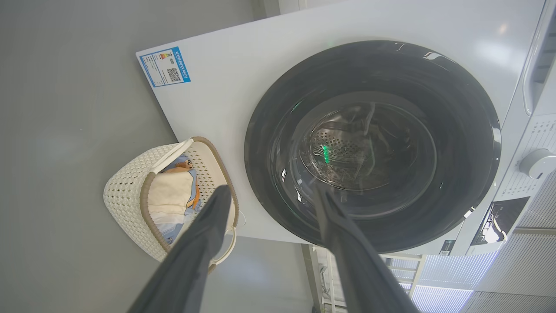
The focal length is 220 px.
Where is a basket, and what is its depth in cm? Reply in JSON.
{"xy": [128, 185], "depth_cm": 35.2}
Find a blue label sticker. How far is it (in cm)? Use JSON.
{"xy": [163, 62], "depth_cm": 41.7}
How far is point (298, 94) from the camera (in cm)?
36.2
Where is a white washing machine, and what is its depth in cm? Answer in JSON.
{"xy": [377, 99], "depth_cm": 36.8}
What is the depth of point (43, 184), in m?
0.301
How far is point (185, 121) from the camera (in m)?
0.487
